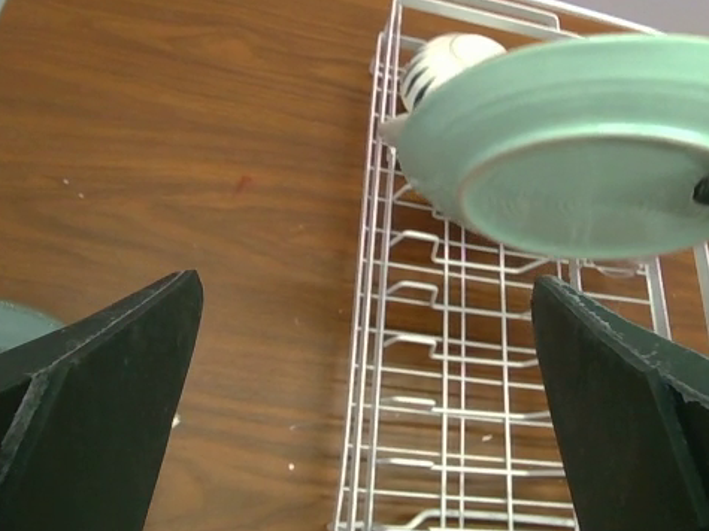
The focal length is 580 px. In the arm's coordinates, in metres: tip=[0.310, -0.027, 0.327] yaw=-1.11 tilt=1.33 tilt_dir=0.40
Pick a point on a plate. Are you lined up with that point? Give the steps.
Plate: at (570, 148)
Spot straight below the gripper: (276, 419)
Error right in the picture ≈ 0.092 m
Error up in the picture ≈ 0.077 m
Picture right, in the arm's axes = (cos(yaw), sin(yaw)) = (cos(-1.11), sin(-1.11)) = (0.445, -0.896)
Picture up, in the arm's axes = (-sin(yaw), cos(yaw)) = (0.896, 0.445)
Move = error right × picture right + error up × picture up = 0.092 × (0.445, -0.896) + 0.077 × (0.896, 0.445) = (0.110, -0.048) m
Goal = tip + move = (0.310, -0.027) + (0.110, -0.048) = (0.420, -0.075) m
Length of the move = √(0.110² + (-0.048)²) = 0.120 m
Lined up (within 0.02 m)? 0.120 ≥ 0.02, so no
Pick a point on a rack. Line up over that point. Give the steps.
Rack: at (451, 454)
Spot straight below the gripper: (276, 419)
Error right in the picture ≈ 0.132 m
Error up in the picture ≈ -0.022 m
Picture right, in the arm's axes = (cos(yaw), sin(yaw)) = (cos(-1.11), sin(-1.11)) = (0.445, -0.896)
Picture up, in the arm's axes = (-sin(yaw), cos(yaw)) = (0.896, 0.445)
Move = error right × picture right + error up × picture up = 0.132 × (0.445, -0.896) + (-0.022) × (0.896, 0.445) = (0.039, -0.128) m
Goal = tip + move = (0.310, -0.027) + (0.039, -0.128) = (0.349, -0.155) m
Length of the move = √(0.039² + (-0.128)²) = 0.134 m
Lined up before the move (within 0.02 m)? 0.134 ≥ 0.02, so no
